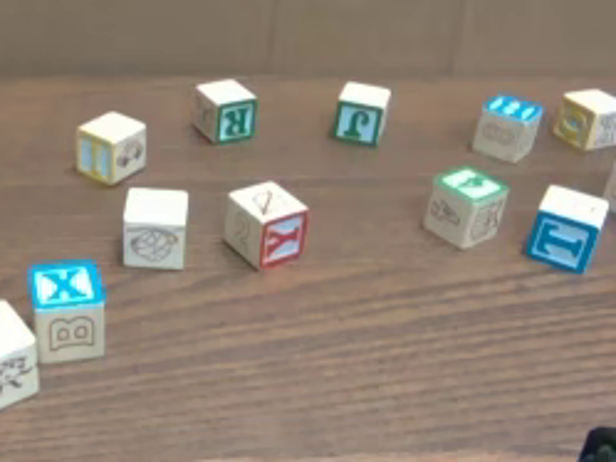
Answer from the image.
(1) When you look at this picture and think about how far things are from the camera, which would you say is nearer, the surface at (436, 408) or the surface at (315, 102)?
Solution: The surface at (436, 408)
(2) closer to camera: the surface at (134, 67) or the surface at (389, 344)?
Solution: The surface at (389, 344)
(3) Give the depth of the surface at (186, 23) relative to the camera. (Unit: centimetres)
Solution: 60 cm
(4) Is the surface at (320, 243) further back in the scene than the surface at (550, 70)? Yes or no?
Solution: No
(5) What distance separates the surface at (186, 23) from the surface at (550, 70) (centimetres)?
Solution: 30 cm
